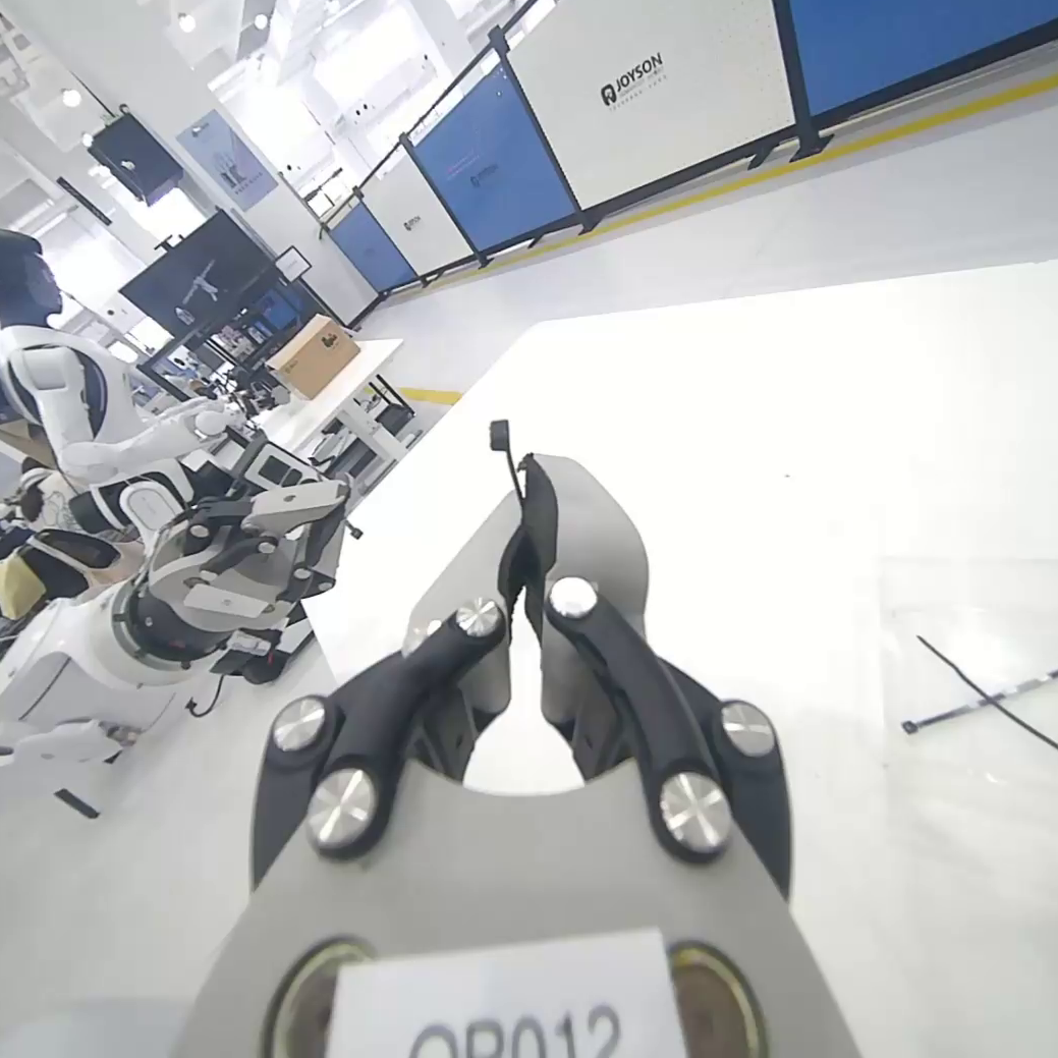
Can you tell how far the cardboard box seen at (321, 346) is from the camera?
1578 mm.
